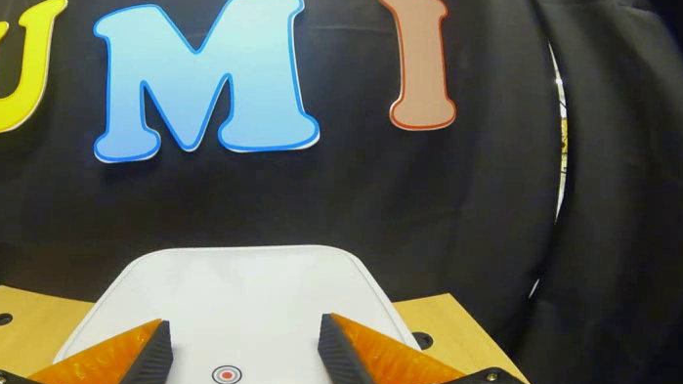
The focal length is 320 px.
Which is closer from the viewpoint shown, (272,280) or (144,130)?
(272,280)

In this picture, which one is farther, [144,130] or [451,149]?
[451,149]

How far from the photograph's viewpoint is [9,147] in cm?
31.7

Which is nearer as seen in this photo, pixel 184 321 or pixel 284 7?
pixel 184 321

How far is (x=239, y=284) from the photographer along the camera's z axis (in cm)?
21.5

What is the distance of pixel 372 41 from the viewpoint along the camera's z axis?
1.473 feet

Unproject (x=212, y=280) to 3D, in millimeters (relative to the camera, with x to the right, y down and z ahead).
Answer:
(-95, 79, 216)

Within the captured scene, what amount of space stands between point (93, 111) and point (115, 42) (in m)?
0.14

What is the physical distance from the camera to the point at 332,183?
498 mm

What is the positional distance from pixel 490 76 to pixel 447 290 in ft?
1.70

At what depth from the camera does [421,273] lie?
0.63 m

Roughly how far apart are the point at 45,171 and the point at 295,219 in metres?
0.46

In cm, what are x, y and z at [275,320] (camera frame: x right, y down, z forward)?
(-3.6, 9.0, 17.5)

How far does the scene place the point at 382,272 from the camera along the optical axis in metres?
0.59

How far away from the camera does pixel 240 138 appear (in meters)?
0.42

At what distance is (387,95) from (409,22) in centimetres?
15.8

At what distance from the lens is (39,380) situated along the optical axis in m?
0.04

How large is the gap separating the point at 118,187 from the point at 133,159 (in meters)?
0.07

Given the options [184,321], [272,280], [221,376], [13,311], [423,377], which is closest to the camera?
[423,377]

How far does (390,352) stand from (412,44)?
505 mm

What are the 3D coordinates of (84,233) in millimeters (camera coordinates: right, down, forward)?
(-446, 86, 412)

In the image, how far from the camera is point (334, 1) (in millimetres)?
418

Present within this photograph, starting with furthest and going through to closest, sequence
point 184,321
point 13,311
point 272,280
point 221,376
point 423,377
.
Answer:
point 13,311
point 272,280
point 184,321
point 221,376
point 423,377
